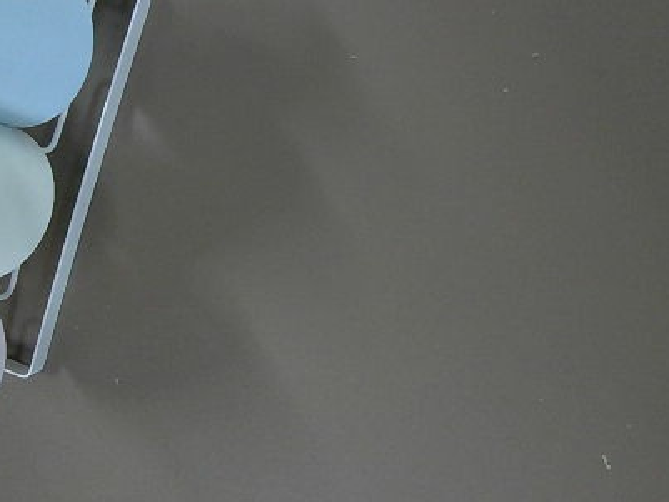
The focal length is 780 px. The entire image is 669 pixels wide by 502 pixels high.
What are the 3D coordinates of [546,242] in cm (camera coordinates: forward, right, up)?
(38.7, 10.4, 0.4)

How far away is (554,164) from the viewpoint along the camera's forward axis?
1.255 ft

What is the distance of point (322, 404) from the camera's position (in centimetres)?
41.4

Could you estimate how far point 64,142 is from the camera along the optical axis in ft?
1.379

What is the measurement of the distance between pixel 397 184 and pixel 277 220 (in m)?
0.066

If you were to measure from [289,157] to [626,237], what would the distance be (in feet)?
0.562

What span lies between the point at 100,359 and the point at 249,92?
0.170 m

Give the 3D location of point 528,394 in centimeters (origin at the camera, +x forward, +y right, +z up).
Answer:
(39.7, 9.7, -7.2)

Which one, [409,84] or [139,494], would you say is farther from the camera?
[139,494]

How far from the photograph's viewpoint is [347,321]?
16.04 inches

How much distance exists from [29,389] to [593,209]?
0.322m

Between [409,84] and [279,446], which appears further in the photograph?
[279,446]

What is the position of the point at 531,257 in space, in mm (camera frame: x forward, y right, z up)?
(389, 97, -3)

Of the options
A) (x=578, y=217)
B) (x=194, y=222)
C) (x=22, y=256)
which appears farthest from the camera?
(x=194, y=222)

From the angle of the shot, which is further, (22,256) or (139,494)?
(139,494)

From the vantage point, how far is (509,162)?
1.265 ft

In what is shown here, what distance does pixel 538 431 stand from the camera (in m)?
0.398

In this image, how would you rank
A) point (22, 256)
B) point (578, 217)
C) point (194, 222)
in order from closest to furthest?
1. point (22, 256)
2. point (578, 217)
3. point (194, 222)

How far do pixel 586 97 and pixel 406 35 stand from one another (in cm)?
9.3

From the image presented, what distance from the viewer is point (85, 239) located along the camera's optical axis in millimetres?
427

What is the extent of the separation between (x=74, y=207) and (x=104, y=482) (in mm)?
156

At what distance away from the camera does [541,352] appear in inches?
15.48

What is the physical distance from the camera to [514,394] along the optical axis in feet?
1.305
